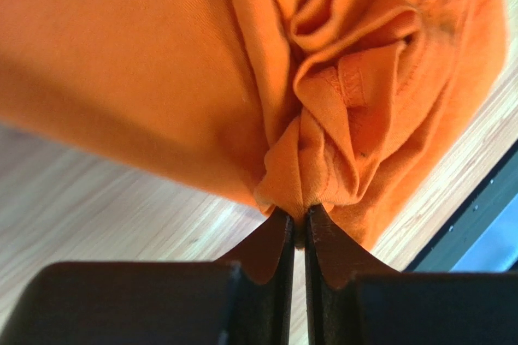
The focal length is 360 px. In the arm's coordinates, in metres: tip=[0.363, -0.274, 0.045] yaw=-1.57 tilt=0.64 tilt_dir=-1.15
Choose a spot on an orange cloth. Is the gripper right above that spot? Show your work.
Orange cloth: at (273, 75)
Going straight down, the gripper lands at: (269, 165)
Error right in the picture ≈ -0.001 m
Error up in the picture ≈ 0.049 m
Picture right, in the arm's axes = (cos(yaw), sin(yaw)) = (cos(-1.57), sin(-1.57)) = (0.001, -1.000)
Picture up, in the arm's axes = (-sin(yaw), cos(yaw)) = (1.000, 0.001)
Move = error right × picture right + error up × picture up = -0.001 × (0.001, -1.000) + 0.049 × (1.000, 0.001) = (0.049, 0.001) m
Target = tip + move = (0.363, -0.274) + (0.049, 0.001) = (0.412, -0.273) m
Distance to move = √(0.049² + 0.001²) = 0.049 m
Lined up (within 0.02 m)? 0.049 ≥ 0.02, so no
